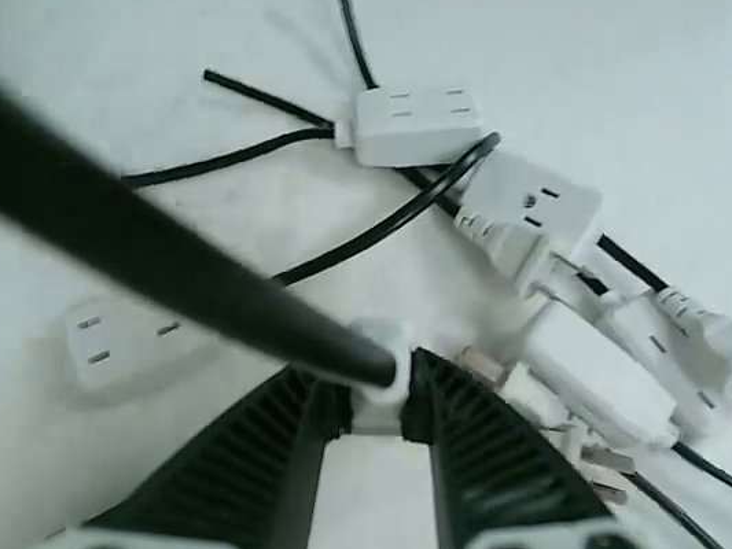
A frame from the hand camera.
<question>Estimate the distance that separates point column 482, row 254 and the small white plug at column 381, row 413.
[A] 9.9 inches
[B] 2.4 inches
[C] 4.9 inches
[D] 1.2 inches</question>
<answer>C</answer>
<question>Estimate the distance that separates point column 419, row 530 and point column 287, row 279.
[A] 7.9 inches
[B] 3.7 inches
[C] 2.5 inches
[D] 5.4 inches</question>
<answer>B</answer>
<question>Estimate the distance that separates point column 473, row 339 and point column 561, row 290.
[A] 1.5 inches
[B] 2.3 inches</question>
<answer>A</answer>
